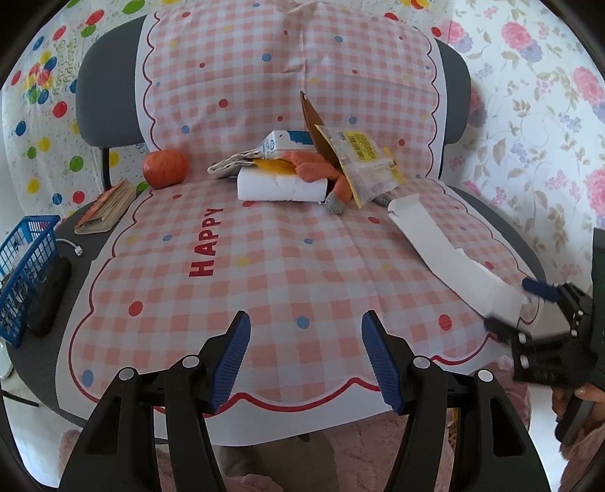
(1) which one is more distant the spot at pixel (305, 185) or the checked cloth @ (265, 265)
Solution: the spot at pixel (305, 185)
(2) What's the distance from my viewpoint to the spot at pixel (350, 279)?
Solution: 19.0 cm
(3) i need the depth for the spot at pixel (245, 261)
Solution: 19.6 cm
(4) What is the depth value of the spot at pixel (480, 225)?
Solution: 31.0 cm
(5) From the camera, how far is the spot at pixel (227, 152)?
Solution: 34.9 cm
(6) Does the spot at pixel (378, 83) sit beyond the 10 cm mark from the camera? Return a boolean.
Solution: true
